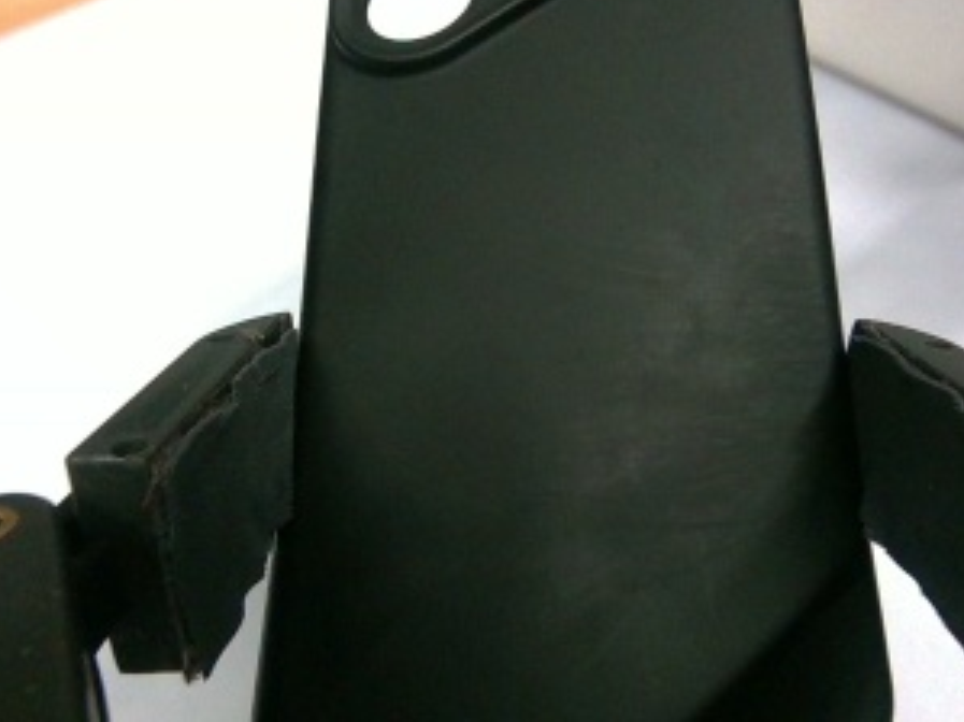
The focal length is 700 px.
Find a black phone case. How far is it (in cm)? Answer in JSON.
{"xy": [575, 549], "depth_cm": 8.0}
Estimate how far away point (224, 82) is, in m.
0.290
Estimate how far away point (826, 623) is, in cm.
8.3
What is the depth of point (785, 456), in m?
0.082
